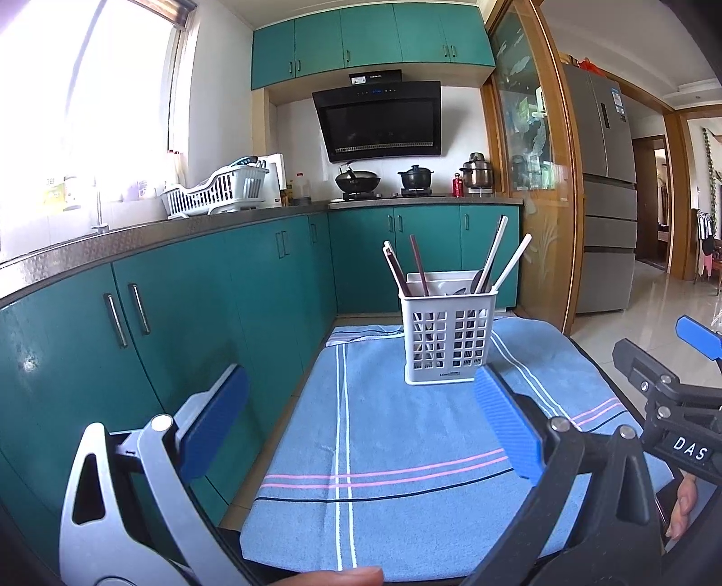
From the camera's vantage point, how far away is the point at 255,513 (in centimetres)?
20.9

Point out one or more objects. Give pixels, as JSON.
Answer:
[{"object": "steel fridge", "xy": [605, 194]}]

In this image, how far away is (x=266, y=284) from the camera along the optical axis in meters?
0.941

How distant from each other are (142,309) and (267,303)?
0.554 metres

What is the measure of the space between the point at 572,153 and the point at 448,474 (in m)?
1.370

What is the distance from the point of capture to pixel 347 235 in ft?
5.821

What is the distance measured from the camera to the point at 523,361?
437 millimetres

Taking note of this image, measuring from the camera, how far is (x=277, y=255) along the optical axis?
1033 mm

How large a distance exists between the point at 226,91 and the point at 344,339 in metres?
1.770

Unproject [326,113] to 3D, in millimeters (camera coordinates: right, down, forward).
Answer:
(-254, -1274, 1752)

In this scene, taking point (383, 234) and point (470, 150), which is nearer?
point (383, 234)

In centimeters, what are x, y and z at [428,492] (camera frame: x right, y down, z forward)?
(7.3, 22.5, 23.5)

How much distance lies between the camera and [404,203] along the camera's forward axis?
1.656 metres

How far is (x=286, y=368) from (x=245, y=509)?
59.5cm

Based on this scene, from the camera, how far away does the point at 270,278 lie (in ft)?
3.197

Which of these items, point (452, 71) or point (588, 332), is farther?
point (452, 71)

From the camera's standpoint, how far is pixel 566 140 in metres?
0.898

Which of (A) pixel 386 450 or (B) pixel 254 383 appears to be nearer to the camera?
(A) pixel 386 450
